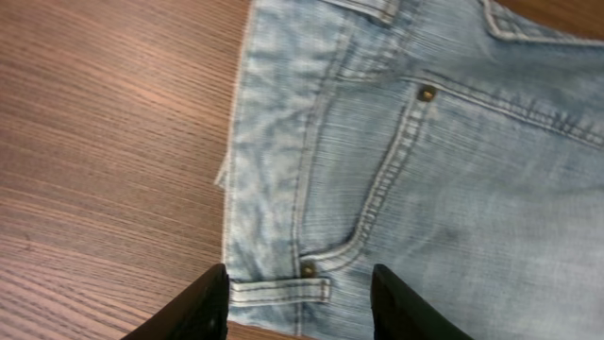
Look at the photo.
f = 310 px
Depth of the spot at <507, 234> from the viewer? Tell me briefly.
It's roughly 0.212 metres from the lens.
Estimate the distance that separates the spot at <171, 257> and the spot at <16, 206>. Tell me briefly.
The distance is about 0.097 metres.
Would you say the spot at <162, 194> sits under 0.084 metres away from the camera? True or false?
false
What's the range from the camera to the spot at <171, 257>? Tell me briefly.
Somewhere near 0.193 metres.
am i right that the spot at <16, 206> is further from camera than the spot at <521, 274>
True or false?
false
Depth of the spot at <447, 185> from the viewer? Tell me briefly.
It's about 0.206 metres away.
